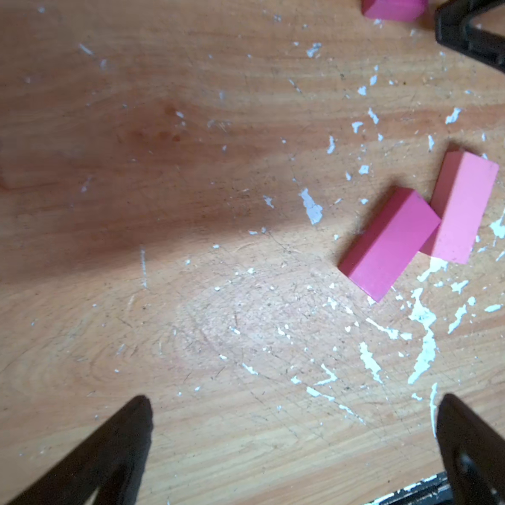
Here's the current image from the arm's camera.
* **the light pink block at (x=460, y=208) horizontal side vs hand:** Right.
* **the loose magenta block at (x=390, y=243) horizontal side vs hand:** Right.
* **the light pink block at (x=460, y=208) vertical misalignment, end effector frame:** Up by 0.03m.
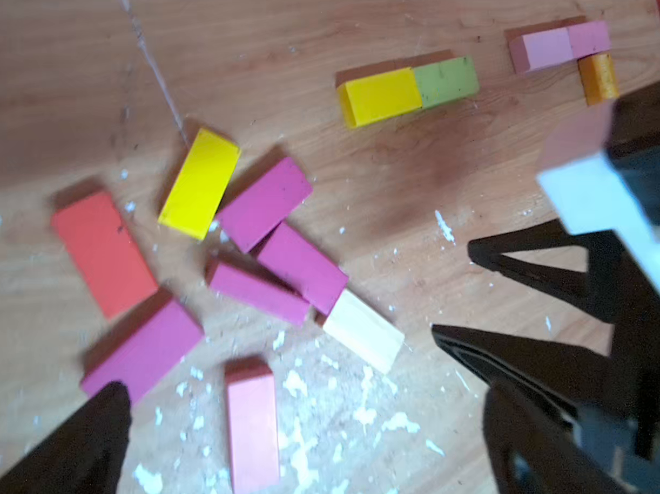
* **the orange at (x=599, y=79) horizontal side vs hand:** Right.
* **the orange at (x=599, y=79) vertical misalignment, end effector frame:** Up by 0.02m.
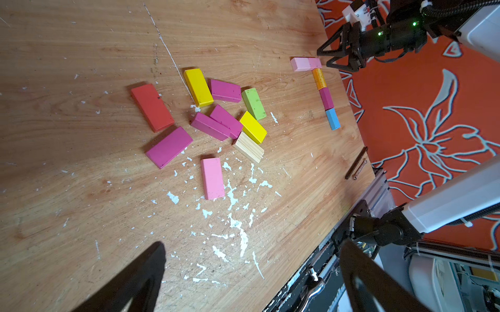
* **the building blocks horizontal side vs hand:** Left.
